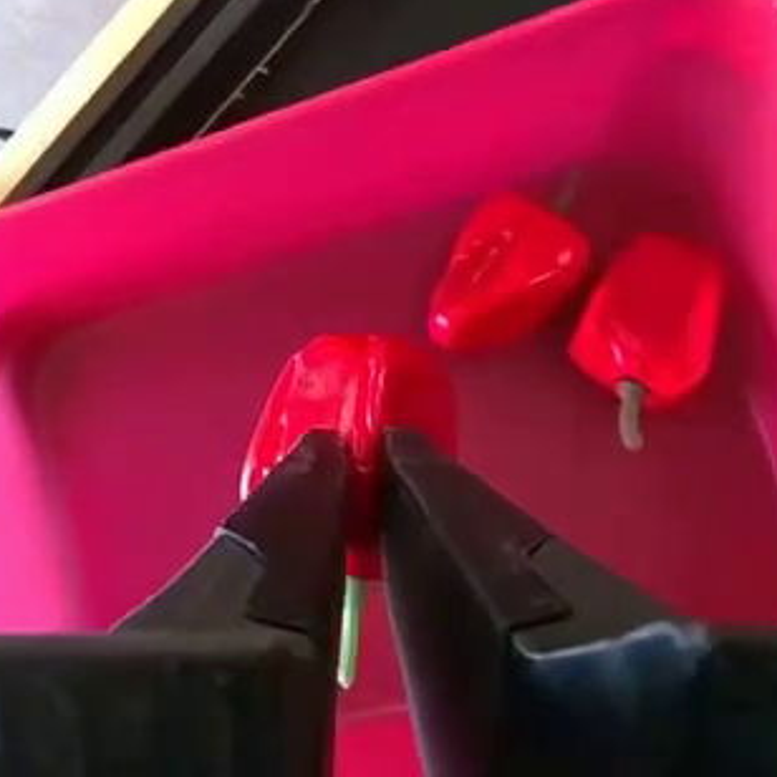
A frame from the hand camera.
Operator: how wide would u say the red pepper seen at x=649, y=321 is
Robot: 3.3 cm
